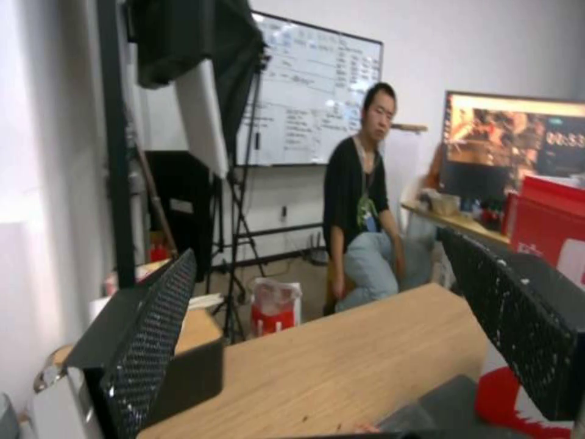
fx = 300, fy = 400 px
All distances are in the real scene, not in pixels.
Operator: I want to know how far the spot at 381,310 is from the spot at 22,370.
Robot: about 0.68 meters
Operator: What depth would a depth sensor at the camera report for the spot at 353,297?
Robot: about 1.71 meters
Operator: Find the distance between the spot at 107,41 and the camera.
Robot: about 0.52 meters
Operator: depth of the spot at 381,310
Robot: about 0.74 meters
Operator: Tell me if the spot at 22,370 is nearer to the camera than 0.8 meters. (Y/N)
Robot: Y
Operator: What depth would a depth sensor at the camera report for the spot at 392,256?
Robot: about 1.89 meters
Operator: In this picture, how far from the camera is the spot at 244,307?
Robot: about 2.14 meters
